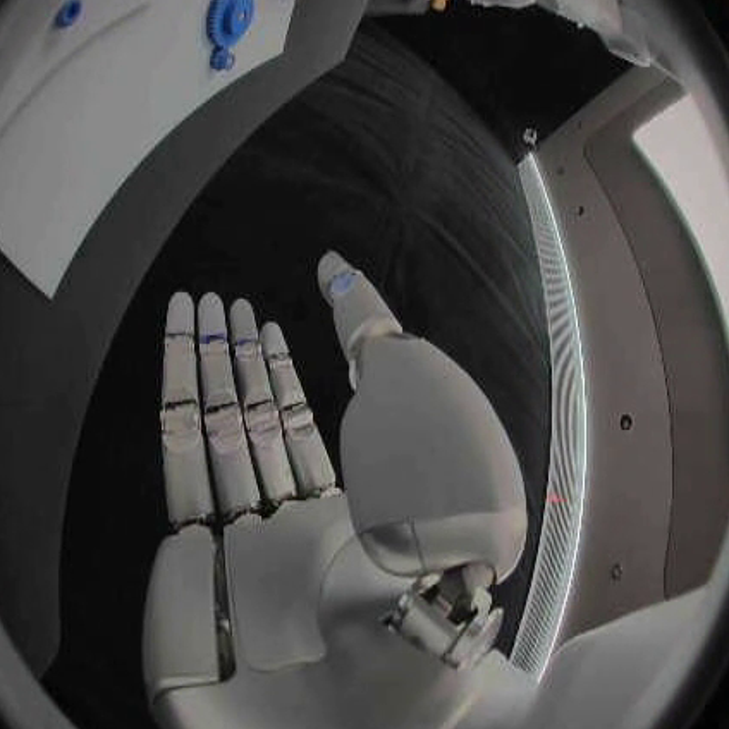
The depth at the surface at (427, 126) is 47 inches.
The distance between the camera and the surface at (526, 465) comes out to 41 inches.
Checking the surface at (530, 437) against the surface at (526, 222), the farther from the camera turns out to be the surface at (526, 222).
From the lens, the surface at (514, 375) is about 43 inches away.
